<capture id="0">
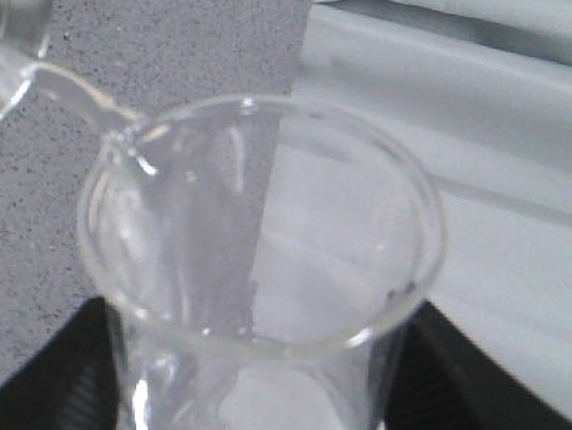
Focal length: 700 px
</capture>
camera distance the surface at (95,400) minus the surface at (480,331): -47.4 centimetres
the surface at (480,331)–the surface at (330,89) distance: 23.1 centimetres
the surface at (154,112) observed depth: 42.2 centimetres
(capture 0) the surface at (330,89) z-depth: 59.5 centimetres
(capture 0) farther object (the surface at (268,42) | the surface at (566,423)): the surface at (268,42)
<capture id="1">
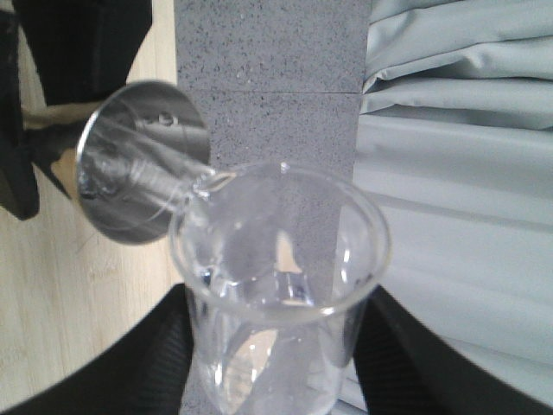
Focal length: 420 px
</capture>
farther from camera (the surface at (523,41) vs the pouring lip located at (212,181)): the surface at (523,41)
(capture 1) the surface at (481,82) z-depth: 46.9 centimetres
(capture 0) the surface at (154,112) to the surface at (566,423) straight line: 36.8 centimetres
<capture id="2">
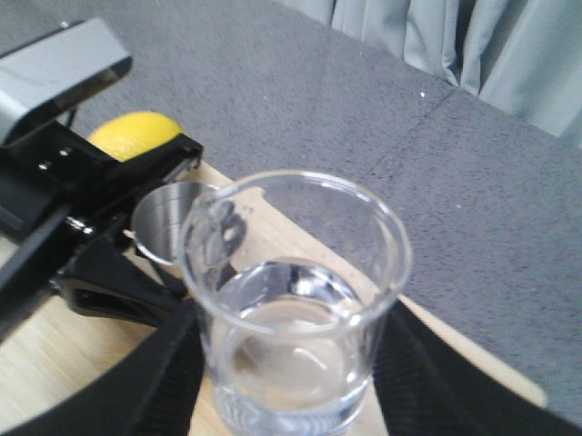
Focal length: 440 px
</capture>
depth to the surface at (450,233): 40.9 centimetres
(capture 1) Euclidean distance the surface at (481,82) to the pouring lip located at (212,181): 43.7 centimetres
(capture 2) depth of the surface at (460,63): 55.6 centimetres
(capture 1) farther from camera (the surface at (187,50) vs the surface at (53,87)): the surface at (187,50)
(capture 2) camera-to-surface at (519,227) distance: 42.5 centimetres
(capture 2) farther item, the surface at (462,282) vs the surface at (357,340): the surface at (462,282)
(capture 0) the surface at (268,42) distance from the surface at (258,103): 40.1 centimetres
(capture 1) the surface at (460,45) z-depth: 46.5 centimetres
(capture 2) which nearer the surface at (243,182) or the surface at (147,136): the surface at (243,182)
